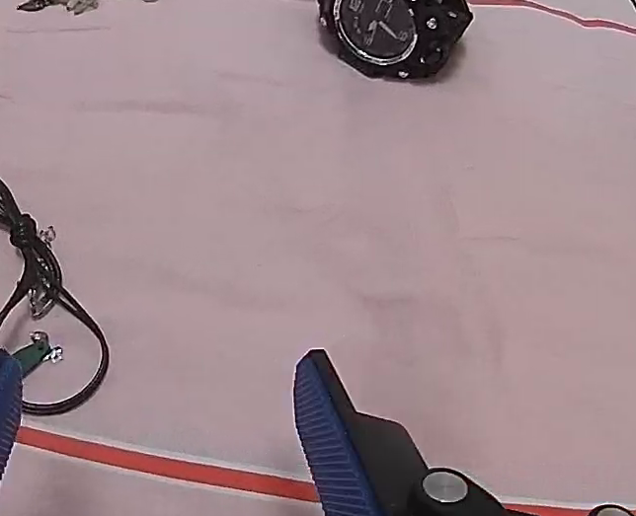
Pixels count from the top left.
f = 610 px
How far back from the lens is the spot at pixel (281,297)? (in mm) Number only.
196

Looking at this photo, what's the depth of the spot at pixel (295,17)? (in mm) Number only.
266

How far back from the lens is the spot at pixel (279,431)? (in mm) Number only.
175

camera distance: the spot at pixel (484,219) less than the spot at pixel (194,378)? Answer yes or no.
No.

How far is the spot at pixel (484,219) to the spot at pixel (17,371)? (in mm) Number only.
171

